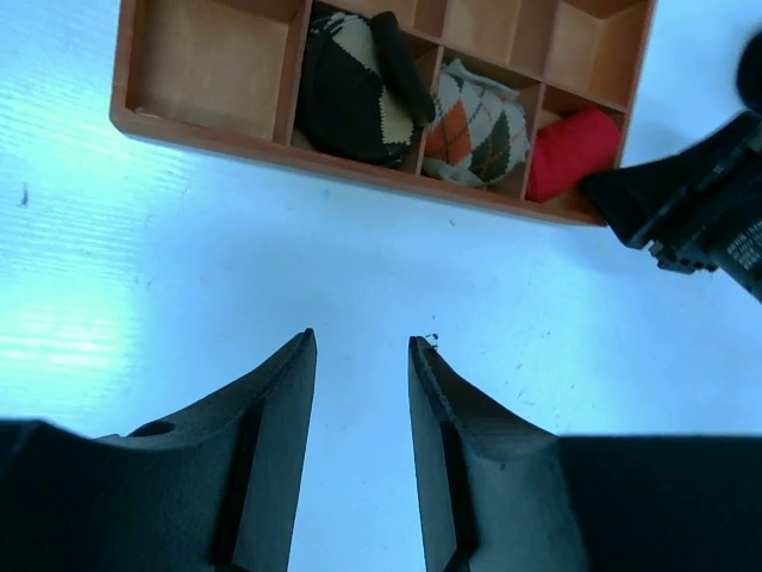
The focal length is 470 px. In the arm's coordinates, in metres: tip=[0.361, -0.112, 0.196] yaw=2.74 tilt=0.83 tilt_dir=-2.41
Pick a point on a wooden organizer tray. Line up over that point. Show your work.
Wooden organizer tray: pixel (207, 72)
Going straight down, the gripper lands at: (259, 278)
Error right in the picture ≈ -0.028 m
Error up in the picture ≈ 0.128 m
Picture right, in the arm's axes = (cos(yaw), sin(yaw)) = (cos(2.74), sin(2.74)) = (-0.920, 0.391)
Picture up, in the arm's axes = (-sin(yaw), cos(yaw)) = (-0.391, -0.920)
Move = error right × picture right + error up × picture up = -0.028 × (-0.920, 0.391) + 0.128 × (-0.391, -0.920) = (-0.024, -0.129) m
New position = tip + move = (0.361, -0.112) + (-0.024, -0.129) = (0.337, -0.241) m
Distance to move = √((-0.024)² + (-0.129)²) = 0.131 m
Lined up before moving (within 0.02 m)? 0.131 ≥ 0.02, so no
